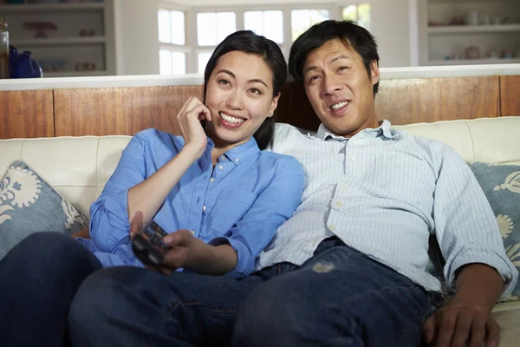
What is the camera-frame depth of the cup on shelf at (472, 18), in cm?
677.7
